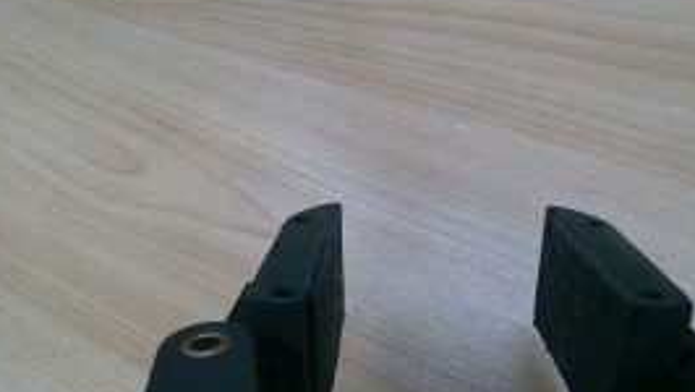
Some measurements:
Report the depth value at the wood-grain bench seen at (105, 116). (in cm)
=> 17.4 centimeters
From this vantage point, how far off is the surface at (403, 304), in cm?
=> 12.1 centimeters
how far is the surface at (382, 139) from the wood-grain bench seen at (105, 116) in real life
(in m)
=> 0.084 meters
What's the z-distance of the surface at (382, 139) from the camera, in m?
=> 0.150 meters
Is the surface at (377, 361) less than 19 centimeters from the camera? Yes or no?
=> yes
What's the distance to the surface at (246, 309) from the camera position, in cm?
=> 7.3 centimeters
